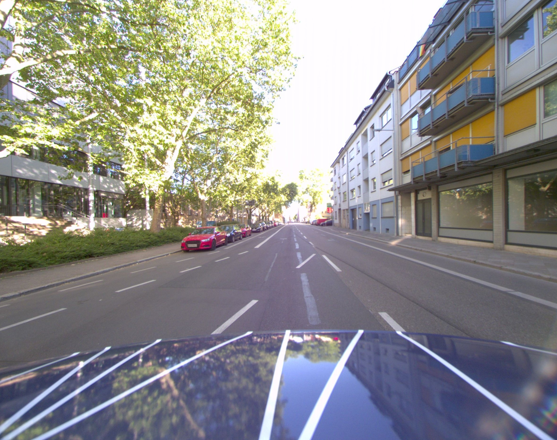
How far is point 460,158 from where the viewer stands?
29.0 ft

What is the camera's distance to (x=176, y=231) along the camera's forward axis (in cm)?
1862

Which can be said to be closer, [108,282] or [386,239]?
[108,282]

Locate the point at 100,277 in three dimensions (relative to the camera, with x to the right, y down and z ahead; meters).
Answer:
(-6.14, 2.01, 7.77)

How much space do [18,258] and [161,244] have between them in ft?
23.8

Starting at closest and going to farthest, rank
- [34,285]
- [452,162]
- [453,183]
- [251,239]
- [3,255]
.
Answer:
[34,285] < [3,255] < [452,162] < [453,183] < [251,239]

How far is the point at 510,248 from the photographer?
8160 millimetres

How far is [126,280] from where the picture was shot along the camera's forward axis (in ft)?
23.1

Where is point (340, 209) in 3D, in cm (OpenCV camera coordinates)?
(1172, -192, 3943)

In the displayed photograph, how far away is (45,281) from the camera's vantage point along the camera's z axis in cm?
698

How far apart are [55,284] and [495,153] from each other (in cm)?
1665

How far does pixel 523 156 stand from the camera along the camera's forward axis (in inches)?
271

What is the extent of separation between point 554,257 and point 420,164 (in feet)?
29.2

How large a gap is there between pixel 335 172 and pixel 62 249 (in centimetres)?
4043

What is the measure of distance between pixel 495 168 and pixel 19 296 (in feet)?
53.7

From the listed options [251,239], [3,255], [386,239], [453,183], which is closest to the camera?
[3,255]

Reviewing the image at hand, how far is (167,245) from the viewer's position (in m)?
15.4

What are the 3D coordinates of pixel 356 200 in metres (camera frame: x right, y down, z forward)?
(10.58, -2.56, 28.42)

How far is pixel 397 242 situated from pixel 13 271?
17.7 m

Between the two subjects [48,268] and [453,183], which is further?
[453,183]

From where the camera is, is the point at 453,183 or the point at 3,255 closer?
the point at 3,255

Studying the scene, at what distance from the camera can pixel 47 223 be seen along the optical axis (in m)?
15.7

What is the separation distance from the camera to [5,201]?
1809 cm
